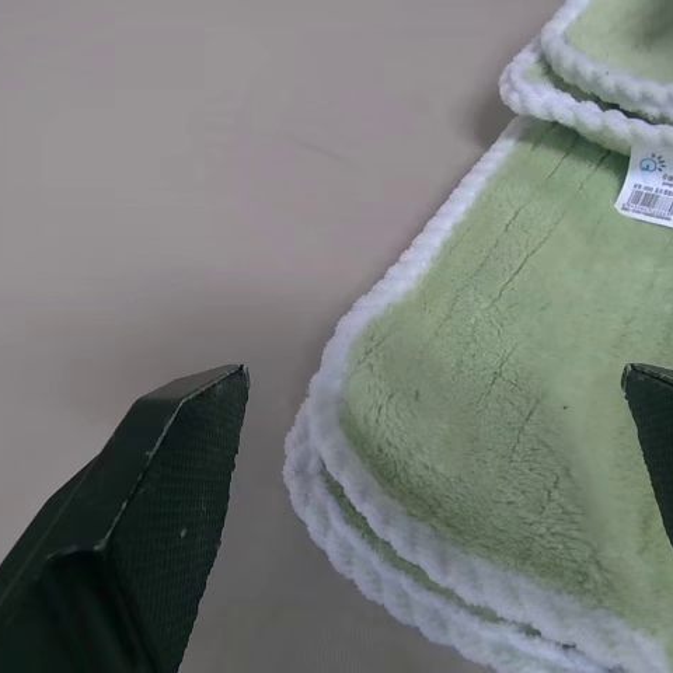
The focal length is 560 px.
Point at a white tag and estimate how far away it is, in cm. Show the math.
Location: (662, 174)
Endpoints: (647, 221), (669, 148)
Size in the image = √((669 - 647)² + (221 - 148)²) = 76 px
Real size ≈ 2.4 cm
Distance = focal length · real size / size in the image = 560 · 2.4 / 76 = 17.7 cm
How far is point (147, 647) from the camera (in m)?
0.062
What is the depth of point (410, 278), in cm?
16.8
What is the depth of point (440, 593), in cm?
11.3
